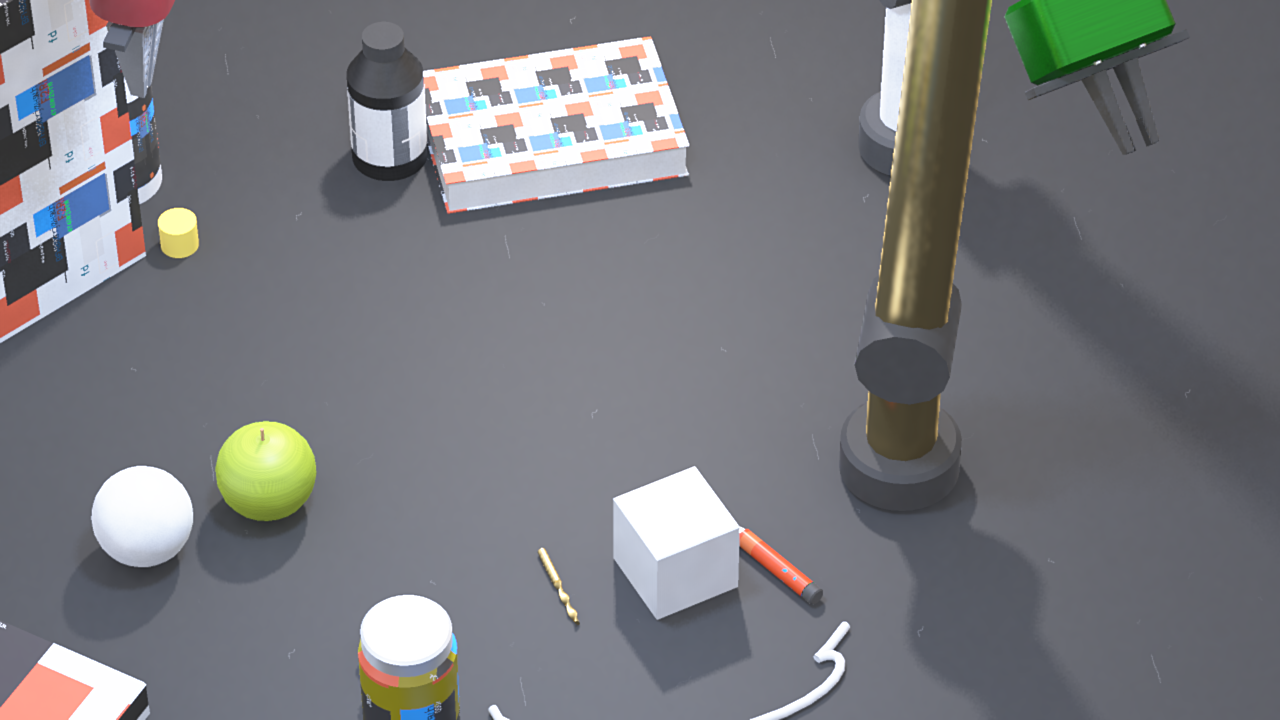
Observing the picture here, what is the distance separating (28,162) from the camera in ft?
8.939

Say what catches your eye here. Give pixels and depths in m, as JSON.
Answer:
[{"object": "block", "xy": [676, 542], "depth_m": 2.600}, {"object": "bottle", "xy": [386, 106], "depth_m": 2.872}]

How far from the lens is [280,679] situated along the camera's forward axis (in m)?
2.598

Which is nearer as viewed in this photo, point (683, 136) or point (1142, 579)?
point (1142, 579)

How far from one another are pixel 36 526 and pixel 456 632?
30.0 cm

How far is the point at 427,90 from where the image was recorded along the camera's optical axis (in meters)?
2.949

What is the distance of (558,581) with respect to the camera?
2651 millimetres

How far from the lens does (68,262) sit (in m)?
2.813

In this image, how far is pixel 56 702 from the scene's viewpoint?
2546mm

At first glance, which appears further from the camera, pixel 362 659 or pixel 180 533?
pixel 180 533

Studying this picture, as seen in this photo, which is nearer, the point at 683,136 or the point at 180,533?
the point at 180,533

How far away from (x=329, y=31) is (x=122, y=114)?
0.310m

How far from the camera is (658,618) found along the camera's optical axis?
2.633m

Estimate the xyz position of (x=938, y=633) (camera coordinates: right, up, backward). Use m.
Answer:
(0.196, -0.180, -2.626)

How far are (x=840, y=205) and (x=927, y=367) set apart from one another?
33.0 cm

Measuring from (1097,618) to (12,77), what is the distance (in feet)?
2.641

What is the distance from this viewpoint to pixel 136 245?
9.369 ft

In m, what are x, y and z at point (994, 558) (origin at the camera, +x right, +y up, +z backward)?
(0.237, -0.133, -2.672)
